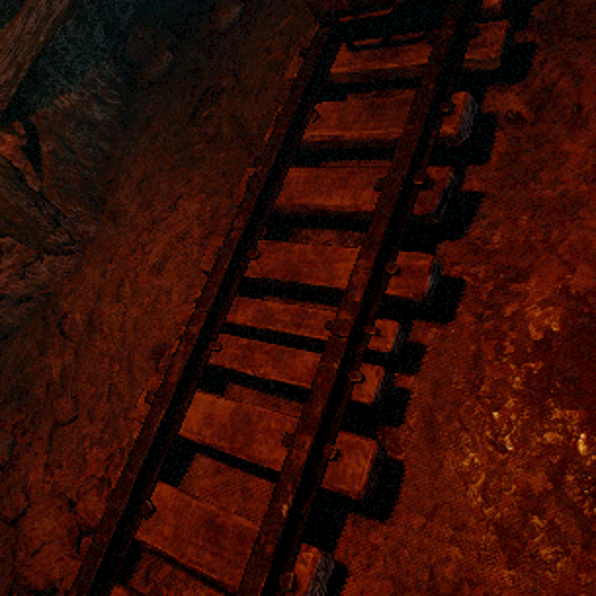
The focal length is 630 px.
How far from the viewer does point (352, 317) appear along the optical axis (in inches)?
94.2

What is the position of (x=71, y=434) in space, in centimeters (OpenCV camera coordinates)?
(-119, 71, 324)

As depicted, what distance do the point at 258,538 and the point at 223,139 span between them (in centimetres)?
259

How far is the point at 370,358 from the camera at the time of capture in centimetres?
268

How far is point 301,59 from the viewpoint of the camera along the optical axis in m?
3.42

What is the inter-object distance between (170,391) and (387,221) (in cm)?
115

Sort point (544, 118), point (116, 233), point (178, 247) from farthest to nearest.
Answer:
point (116, 233), point (178, 247), point (544, 118)

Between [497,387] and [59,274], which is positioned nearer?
[497,387]

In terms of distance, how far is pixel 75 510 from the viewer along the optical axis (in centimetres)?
271

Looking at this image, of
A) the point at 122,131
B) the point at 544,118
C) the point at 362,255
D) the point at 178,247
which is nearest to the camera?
the point at 362,255

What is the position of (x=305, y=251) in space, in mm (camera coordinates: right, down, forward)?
(28, -212, 2777)

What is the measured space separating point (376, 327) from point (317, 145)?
118 centimetres

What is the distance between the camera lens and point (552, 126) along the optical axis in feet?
9.39

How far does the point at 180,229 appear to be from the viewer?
3.61 m

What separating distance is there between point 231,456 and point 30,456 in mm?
1296

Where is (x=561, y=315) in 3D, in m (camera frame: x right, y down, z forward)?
(0.95, 0.06, 2.33)

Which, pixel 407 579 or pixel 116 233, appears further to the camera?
pixel 116 233

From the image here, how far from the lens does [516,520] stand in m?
2.12

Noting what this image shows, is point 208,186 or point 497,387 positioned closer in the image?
point 497,387

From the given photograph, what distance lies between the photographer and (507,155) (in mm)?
2911

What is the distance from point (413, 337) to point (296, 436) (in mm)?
690

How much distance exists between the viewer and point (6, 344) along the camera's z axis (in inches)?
155

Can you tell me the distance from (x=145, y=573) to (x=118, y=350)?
1251 millimetres
